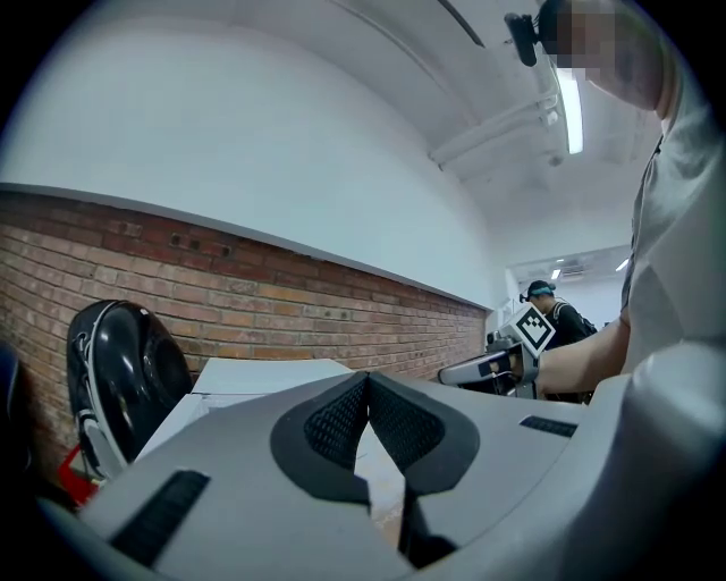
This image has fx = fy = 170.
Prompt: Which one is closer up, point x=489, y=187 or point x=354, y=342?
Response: point x=354, y=342

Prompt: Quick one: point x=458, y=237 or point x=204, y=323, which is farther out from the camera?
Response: point x=458, y=237

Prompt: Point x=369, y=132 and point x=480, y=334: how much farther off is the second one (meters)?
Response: 1.19 meters

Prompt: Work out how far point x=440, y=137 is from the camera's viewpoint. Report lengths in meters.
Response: 1.38 meters

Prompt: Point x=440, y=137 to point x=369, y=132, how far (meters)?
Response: 1.13 meters

